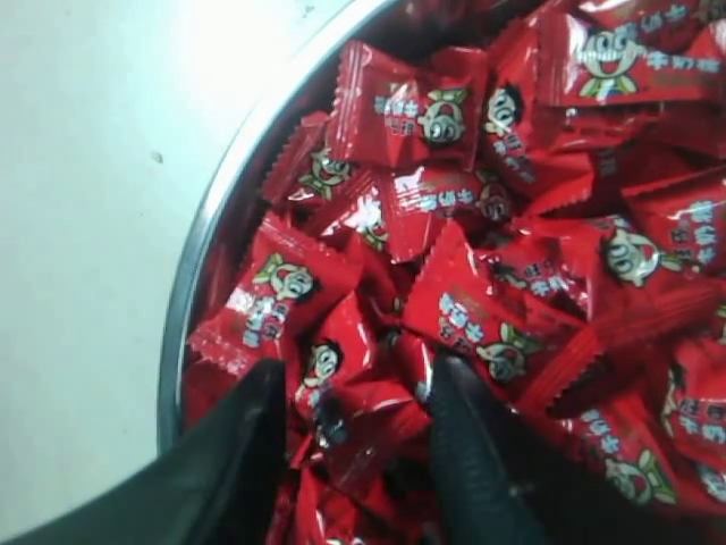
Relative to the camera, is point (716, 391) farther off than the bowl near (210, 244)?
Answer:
No
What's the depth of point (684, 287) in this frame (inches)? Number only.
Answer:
4.6
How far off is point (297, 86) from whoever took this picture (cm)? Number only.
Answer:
14.5
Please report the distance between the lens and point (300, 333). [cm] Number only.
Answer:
14.2
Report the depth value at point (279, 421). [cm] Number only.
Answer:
10.9
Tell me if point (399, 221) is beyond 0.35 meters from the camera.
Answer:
No
